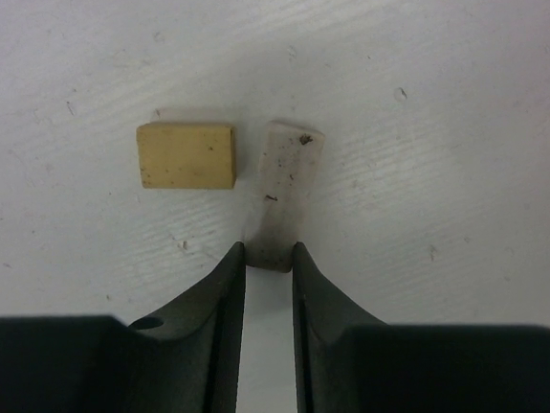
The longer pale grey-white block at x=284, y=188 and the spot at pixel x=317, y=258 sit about 0.038 m from each other.
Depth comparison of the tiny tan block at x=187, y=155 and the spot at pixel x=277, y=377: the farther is the spot at pixel x=277, y=377.
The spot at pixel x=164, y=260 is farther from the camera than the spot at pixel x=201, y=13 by 0.033 m.
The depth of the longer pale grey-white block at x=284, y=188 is 0.133 m.
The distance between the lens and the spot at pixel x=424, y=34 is 0.123 m.
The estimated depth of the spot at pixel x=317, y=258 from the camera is 0.154 m.
